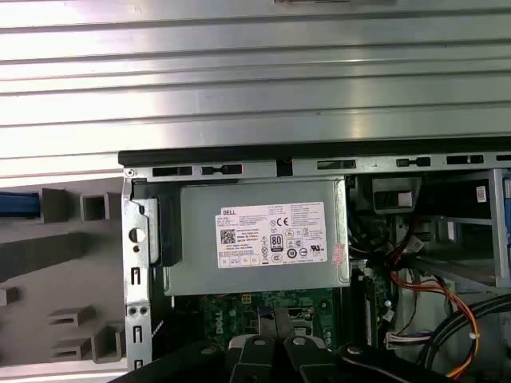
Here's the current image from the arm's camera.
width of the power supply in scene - 7.6cm.
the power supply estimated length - 11.6cm.
